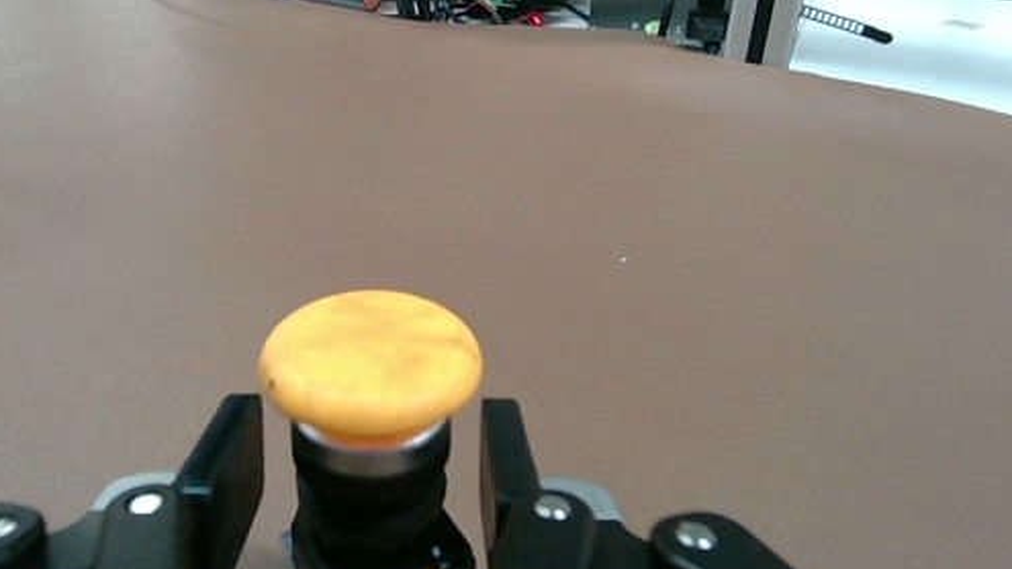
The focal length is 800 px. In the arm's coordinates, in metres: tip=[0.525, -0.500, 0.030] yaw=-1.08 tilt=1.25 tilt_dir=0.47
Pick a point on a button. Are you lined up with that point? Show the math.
Button: at (369, 367)
Spot straight below the gripper: (369, 470)
Offset right in the image ~ 0.001 m
Offset up in the image ~ -0.020 m (measured in the arm's xy plane; from this camera angle, the point appears above the landing spot)
Image right, in the arm's axes = (cos(yaw), sin(yaw)) = (cos(-1.08), sin(-1.08)) = (0.471, -0.882)
Image up, in the arm's axes = (-sin(yaw), cos(yaw)) = (0.882, 0.471)
Move = offset right * image right + offset up * image up = 0.001 * (0.471, -0.882) + (-0.020) * (0.882, 0.471) = (-0.017, -0.010) m
Target = tip + move = (0.525, -0.500) + (-0.017, -0.010) = (0.508, -0.510) m
Length of the move = sqrt((-0.017)**2 + (-0.010)**2) = 0.01972 m
Lined up (within 0.02 m)? 0.01972 < 0.02, so yes
